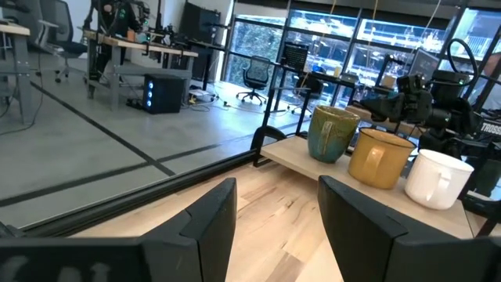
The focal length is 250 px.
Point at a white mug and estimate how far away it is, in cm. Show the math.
Location: (439, 175)
Endpoints: (425, 206), (448, 155)
Size in pixels = sqrt((448 - 425)**2 + (206 - 155)**2) = 56 px
True size ~ 10.2 cm
Distance = focal length * true size / size in pixels = 250 * 10.2 / 56 = 45.5 cm
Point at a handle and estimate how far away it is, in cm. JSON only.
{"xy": [376, 152], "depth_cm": 46.3}
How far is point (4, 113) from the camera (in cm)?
229.8
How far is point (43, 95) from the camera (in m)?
2.955
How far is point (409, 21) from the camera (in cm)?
357.1
